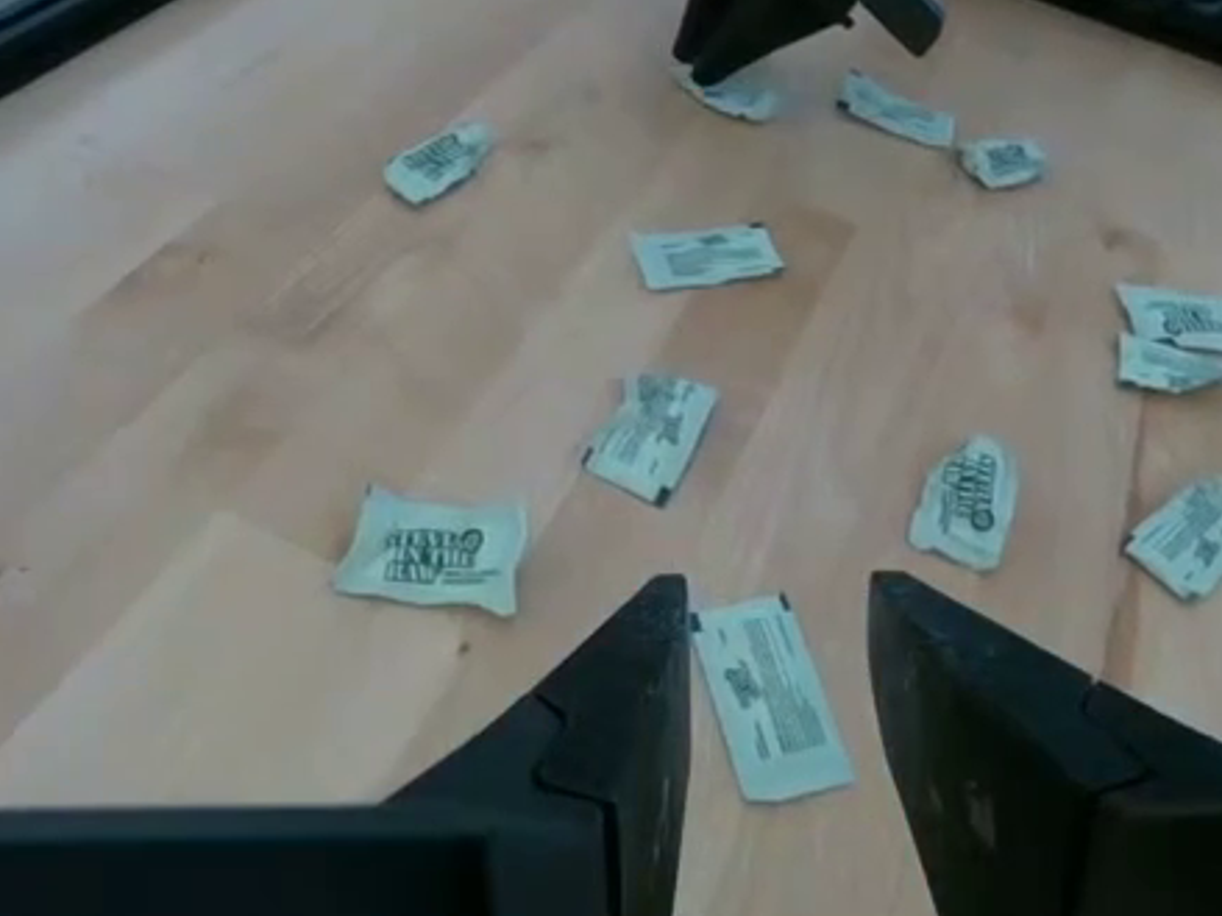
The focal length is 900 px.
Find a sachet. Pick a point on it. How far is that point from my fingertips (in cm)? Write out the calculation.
Where the fingertips would meet: pixel (772, 601), depth ≈ 11.0 cm
Sachet: pixel (764, 700), depth ≈ 27.4 cm
Forward = object depth - fingertip depth = 27.4 - 11.0 = 16.4 cm
Right of the fingertips ≈ 1.3 cm
Down from the fingertips ≈ 5.9 cm
Straight-line distance = √(forward² + right² + down²) = √(16.4² + 1.3² + 5.9²) = 17.5 cm
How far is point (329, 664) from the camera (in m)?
0.261
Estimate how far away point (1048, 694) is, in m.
0.073
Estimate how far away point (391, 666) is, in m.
0.263
